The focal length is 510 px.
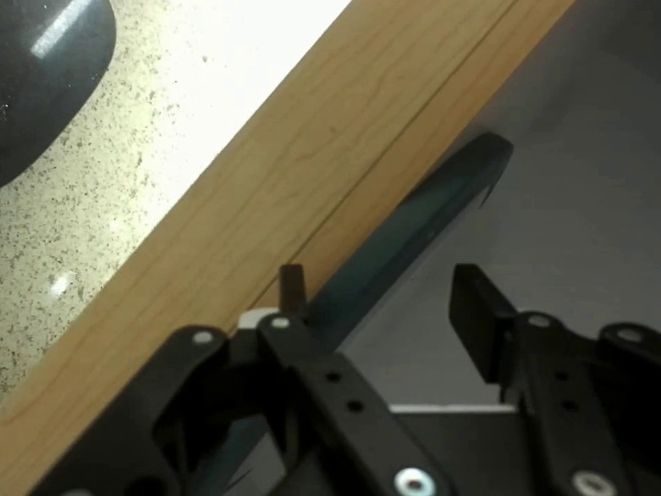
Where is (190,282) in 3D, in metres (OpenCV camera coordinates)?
(-0.053, 0.013, 0.188)

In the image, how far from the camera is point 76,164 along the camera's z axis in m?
0.513

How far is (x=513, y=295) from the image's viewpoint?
43.8cm

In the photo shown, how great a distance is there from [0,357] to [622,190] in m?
0.599

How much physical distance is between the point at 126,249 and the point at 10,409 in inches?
12.60

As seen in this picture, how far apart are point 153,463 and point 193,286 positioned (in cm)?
11.3

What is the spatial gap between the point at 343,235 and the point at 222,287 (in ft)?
0.160

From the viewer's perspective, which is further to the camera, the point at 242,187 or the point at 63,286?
the point at 63,286

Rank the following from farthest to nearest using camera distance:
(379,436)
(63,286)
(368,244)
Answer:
1. (63,286)
2. (368,244)
3. (379,436)

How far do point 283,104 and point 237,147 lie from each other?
0.024m

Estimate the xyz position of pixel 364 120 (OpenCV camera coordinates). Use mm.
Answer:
(12, -47, 190)

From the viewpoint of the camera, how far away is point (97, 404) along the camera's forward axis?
0.184 metres

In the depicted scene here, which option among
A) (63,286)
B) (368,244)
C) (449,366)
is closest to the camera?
(368,244)

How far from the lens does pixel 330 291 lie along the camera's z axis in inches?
7.05

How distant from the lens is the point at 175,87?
0.514 meters

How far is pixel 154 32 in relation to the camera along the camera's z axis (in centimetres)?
52.8

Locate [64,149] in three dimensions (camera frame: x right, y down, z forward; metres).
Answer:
(-0.283, -0.105, 0.517)

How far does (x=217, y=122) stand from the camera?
0.502m

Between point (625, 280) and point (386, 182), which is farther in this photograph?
point (625, 280)

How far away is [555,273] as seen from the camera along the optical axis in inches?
17.23

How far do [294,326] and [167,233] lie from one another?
0.305ft

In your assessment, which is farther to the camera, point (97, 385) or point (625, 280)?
point (625, 280)

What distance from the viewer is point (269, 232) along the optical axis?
7.36 inches
